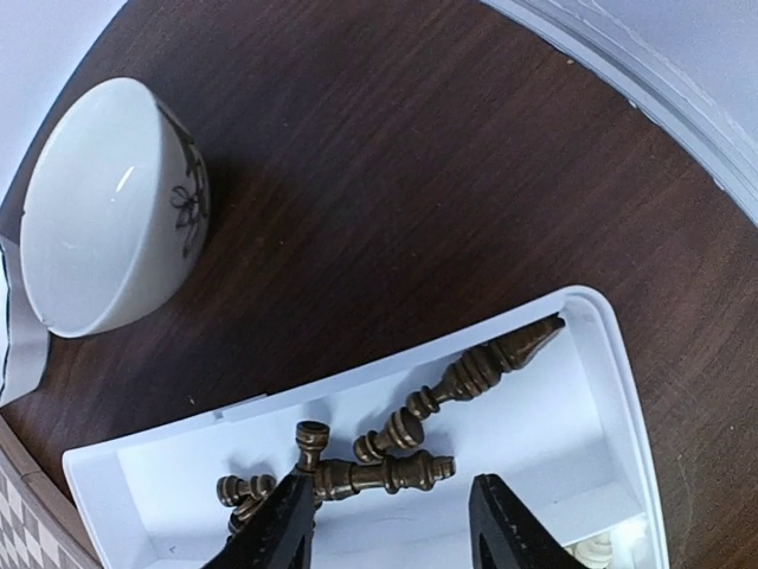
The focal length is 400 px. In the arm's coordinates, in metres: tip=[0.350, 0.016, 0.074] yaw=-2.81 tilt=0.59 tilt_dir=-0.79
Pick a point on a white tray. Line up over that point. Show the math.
White tray: at (559, 429)
Going straight down, the gripper lands at: (433, 436)
Gap right in the image ≈ 0.049 m
Gap up in the image ≈ 0.002 m
Image right, in the arm's axes = (cos(yaw), sin(yaw)) = (cos(-2.81), sin(-2.81)) = (-0.946, -0.326)
Image up, in the arm's axes = (-sin(yaw), cos(yaw)) = (0.326, -0.946)
Move = gap right × image right + gap up × image up = 0.049 × (-0.946, -0.326) + 0.002 × (0.326, -0.946) = (-0.046, -0.018) m
Target = tip + move = (0.350, 0.016) + (-0.046, -0.018) = (0.304, -0.002) m
Distance to move = √((-0.046)² + (-0.018)²) = 0.049 m
Lined up to begin with (within 0.02 m)? 0.049 ≥ 0.02, so no
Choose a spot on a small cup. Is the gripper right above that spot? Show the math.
Small cup: at (114, 224)
Going straight down, the gripper lands at: (433, 436)
Gap right in the image ≈ -0.171 m
Gap up in the image ≈ 0.099 m
Image right, in the arm's axes = (cos(yaw), sin(yaw)) = (cos(-2.81), sin(-2.81)) = (-0.946, -0.326)
Image up, in the arm's axes = (-sin(yaw), cos(yaw)) = (0.326, -0.946)
Move = gap right × image right + gap up × image up = -0.171 × (-0.946, -0.326) + 0.099 × (0.326, -0.946) = (0.194, -0.038) m
Target = tip + move = (0.350, 0.016) + (0.194, -0.038) = (0.544, -0.022) m
Distance to move = √(0.194² + (-0.038)²) = 0.198 m
Lined up (within 0.02 m)? 0.198 ≥ 0.02, so no
